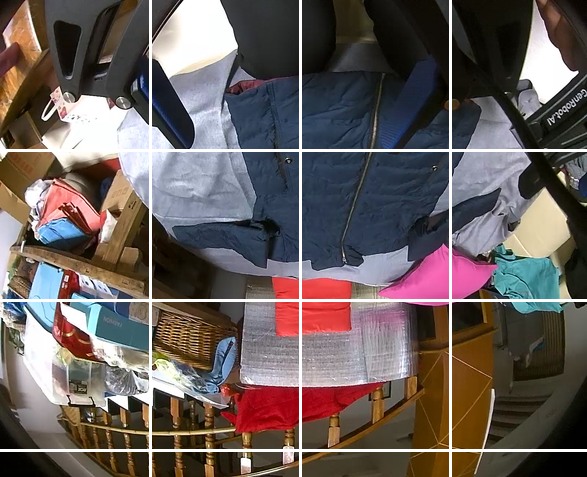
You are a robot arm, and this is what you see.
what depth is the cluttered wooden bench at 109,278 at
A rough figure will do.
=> 51 cm
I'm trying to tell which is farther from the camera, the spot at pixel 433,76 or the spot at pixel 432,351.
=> the spot at pixel 432,351
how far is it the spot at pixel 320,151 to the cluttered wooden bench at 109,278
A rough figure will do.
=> 69 cm
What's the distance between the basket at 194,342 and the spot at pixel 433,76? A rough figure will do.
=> 99 cm
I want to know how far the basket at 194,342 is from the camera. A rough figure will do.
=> 75 cm
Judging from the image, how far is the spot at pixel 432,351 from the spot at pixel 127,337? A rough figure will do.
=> 138 cm
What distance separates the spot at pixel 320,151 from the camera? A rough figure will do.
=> 39 cm
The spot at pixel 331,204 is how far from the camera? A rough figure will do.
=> 51 cm
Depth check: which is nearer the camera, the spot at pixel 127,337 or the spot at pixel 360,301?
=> the spot at pixel 127,337
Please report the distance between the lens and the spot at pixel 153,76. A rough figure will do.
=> 6 cm
